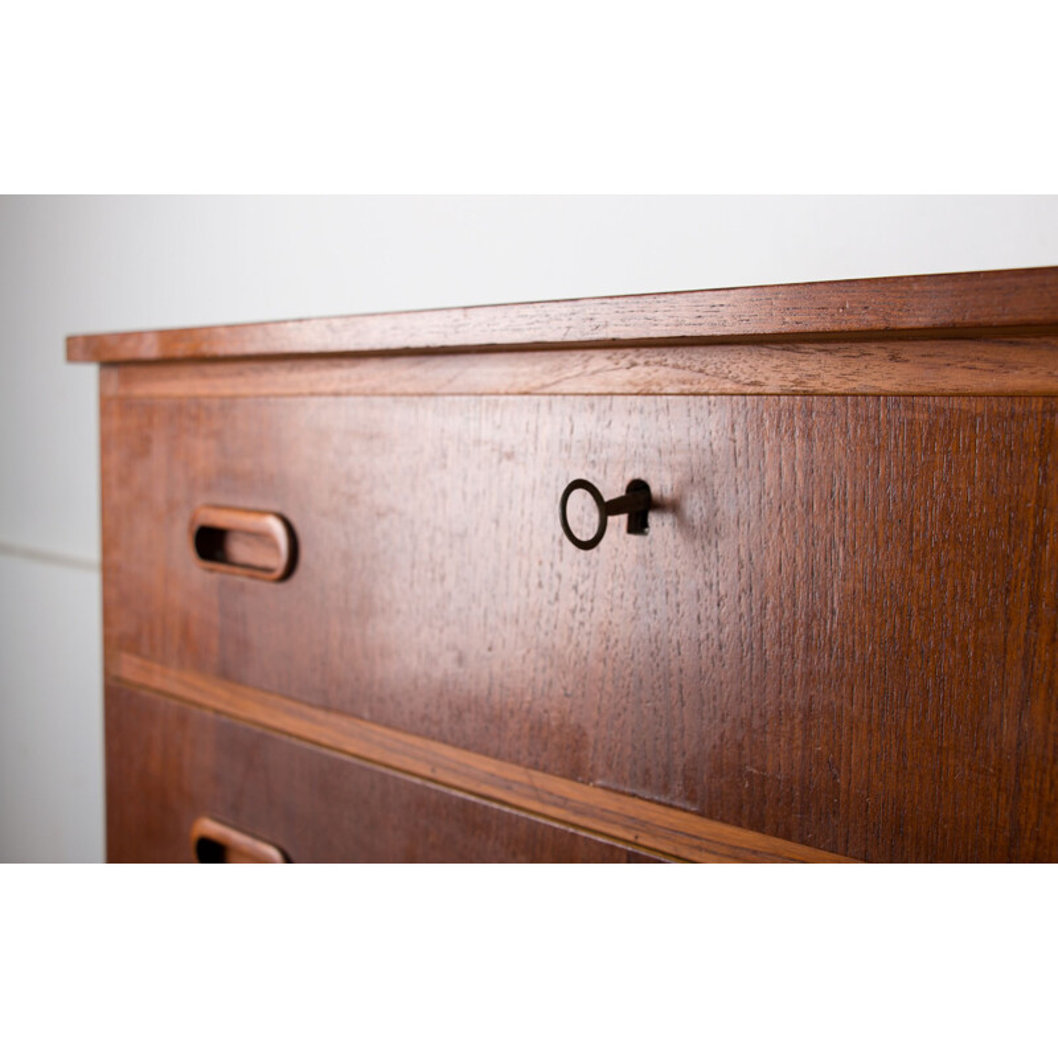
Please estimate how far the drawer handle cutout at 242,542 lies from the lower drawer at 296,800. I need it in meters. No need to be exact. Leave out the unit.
0.17
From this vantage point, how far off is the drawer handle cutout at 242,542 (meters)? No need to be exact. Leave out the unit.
0.98
